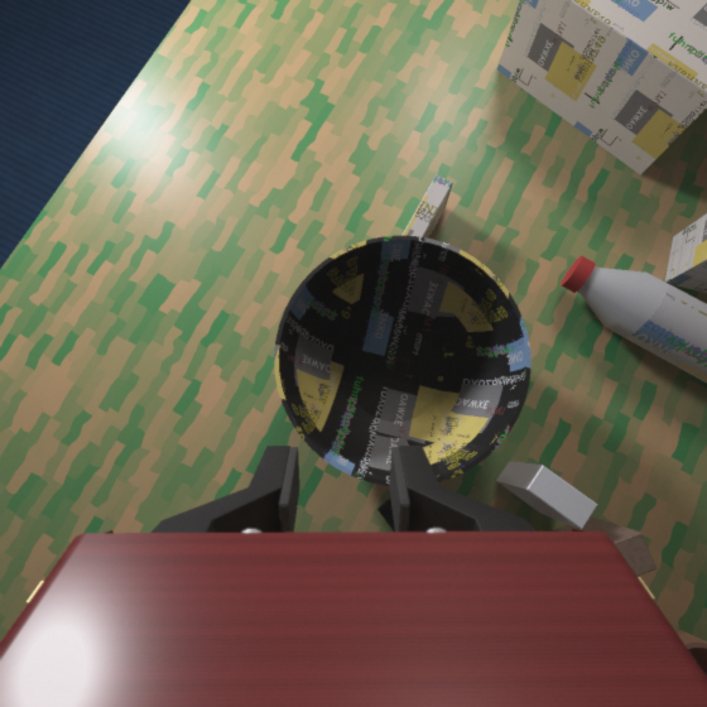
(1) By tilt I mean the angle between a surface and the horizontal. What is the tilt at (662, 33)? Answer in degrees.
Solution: 0
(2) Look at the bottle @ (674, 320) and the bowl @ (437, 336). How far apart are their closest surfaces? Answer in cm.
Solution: 8.2
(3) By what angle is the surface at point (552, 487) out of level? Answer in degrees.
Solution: 0
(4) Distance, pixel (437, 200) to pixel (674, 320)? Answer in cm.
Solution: 21.5
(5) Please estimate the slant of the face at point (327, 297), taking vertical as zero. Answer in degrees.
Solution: 23
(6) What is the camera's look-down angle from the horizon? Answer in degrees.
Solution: 78
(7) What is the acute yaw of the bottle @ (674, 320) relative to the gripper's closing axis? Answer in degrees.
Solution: 32
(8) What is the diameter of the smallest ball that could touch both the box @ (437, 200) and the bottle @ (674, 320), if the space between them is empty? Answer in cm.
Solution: 12.6
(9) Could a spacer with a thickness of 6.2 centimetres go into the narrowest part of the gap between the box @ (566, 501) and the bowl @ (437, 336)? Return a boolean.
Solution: false
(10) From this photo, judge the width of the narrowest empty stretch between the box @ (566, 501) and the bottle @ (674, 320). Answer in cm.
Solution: 14.2
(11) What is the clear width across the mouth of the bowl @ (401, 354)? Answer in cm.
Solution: 17.7
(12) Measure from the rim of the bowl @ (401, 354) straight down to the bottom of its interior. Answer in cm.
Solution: 8.6
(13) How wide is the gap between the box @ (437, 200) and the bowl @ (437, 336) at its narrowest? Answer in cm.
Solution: 2.2
